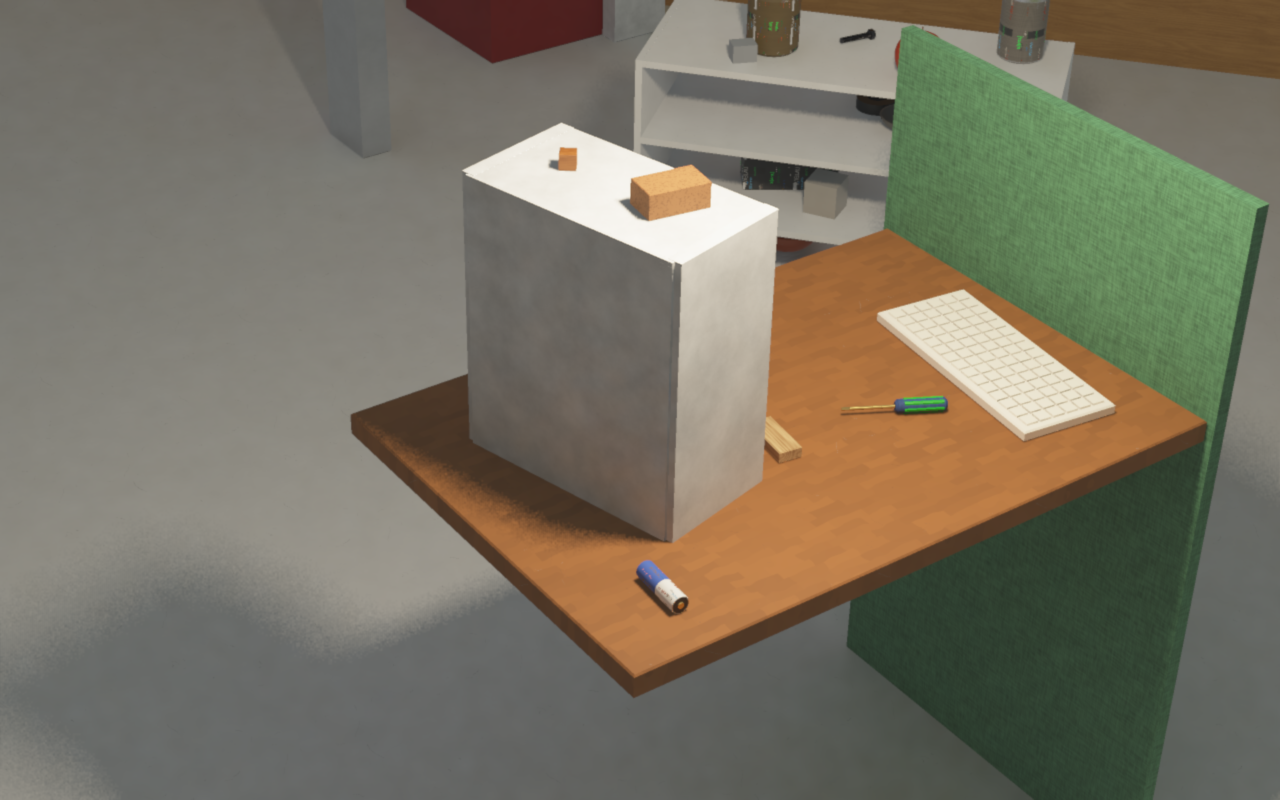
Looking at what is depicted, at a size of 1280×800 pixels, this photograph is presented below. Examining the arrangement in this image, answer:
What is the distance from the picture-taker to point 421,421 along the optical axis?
8.239 ft

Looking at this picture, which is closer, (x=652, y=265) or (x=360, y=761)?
(x=652, y=265)

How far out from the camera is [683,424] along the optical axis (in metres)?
2.25

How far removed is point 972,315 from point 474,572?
3.551 ft

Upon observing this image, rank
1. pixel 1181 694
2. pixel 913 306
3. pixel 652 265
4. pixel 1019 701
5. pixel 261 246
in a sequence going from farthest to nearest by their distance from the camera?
pixel 261 246, pixel 1181 694, pixel 1019 701, pixel 913 306, pixel 652 265

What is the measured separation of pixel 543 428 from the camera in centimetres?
238.2

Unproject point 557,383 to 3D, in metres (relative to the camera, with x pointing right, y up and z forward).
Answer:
(-0.088, 0.018, 2.335)

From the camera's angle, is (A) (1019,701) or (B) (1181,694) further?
(B) (1181,694)

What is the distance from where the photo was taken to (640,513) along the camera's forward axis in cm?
233.3

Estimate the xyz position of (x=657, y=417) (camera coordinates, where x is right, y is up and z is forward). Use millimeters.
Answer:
(18, -18, 2252)

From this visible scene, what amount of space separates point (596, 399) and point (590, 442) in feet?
0.19

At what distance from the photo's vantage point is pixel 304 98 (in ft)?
16.14

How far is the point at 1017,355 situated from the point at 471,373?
0.67 m

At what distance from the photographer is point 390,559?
348.9 cm

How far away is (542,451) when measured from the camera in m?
2.40

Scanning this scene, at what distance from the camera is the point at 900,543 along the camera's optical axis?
2.33 m

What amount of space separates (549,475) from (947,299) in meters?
0.62
